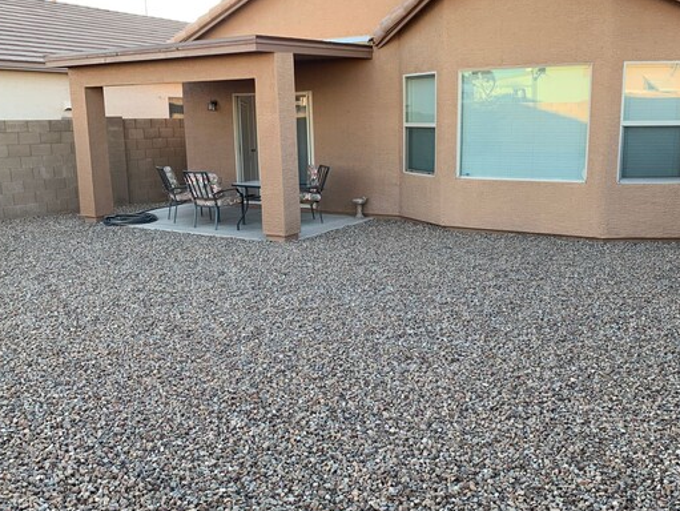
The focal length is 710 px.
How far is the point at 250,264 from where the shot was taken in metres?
8.83

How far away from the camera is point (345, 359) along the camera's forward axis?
5.33 meters

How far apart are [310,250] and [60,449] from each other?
580 centimetres

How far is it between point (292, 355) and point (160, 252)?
4.79 m

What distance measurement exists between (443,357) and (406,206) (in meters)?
6.63

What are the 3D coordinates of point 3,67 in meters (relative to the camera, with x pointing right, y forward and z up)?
(-6.75, 14.48, 3.78)

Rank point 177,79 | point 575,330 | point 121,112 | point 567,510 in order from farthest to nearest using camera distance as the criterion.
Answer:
point 121,112 > point 177,79 > point 575,330 > point 567,510

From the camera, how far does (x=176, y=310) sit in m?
6.81

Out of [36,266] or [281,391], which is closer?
[281,391]

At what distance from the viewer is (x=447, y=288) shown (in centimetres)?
745

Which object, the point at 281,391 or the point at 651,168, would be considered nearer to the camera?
the point at 281,391

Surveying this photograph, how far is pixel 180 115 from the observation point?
1903 centimetres

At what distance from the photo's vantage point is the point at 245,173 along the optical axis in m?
14.1

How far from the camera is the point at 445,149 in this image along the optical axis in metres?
10.7

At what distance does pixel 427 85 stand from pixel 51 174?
23.5 ft

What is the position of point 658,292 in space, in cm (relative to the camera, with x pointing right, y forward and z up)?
(325, 707, -37)

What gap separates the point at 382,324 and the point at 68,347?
260cm

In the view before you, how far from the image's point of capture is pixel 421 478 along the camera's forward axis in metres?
3.58

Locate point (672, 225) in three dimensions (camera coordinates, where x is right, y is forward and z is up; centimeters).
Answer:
(458, 951, 41)

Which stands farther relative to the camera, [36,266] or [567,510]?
[36,266]

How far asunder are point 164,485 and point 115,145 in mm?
11867

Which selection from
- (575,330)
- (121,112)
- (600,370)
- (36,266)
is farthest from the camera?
(121,112)

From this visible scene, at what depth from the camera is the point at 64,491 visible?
11.7 ft
